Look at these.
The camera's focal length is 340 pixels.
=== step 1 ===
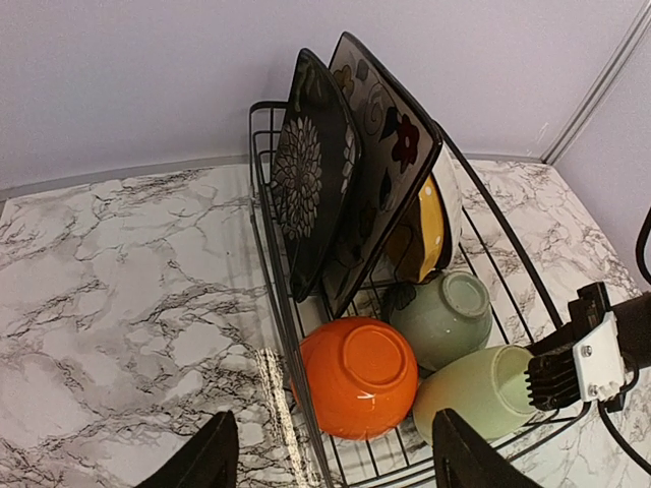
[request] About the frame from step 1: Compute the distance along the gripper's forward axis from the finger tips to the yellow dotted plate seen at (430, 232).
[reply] 19.2cm
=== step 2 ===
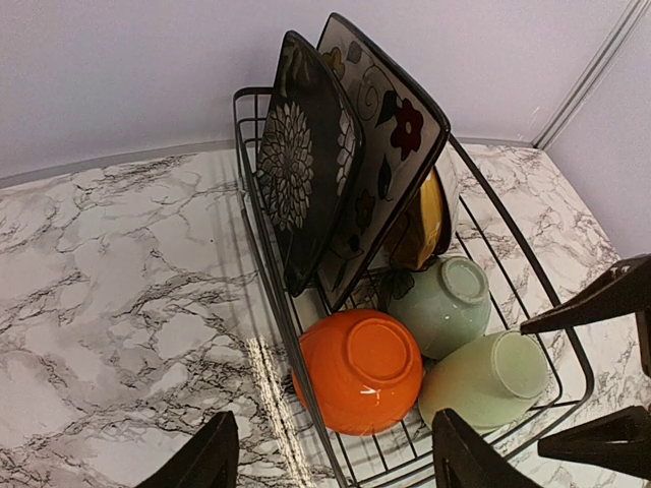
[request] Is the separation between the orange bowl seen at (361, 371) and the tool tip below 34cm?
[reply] yes
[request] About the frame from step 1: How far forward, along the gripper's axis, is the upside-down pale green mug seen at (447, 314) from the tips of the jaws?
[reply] 19.3cm
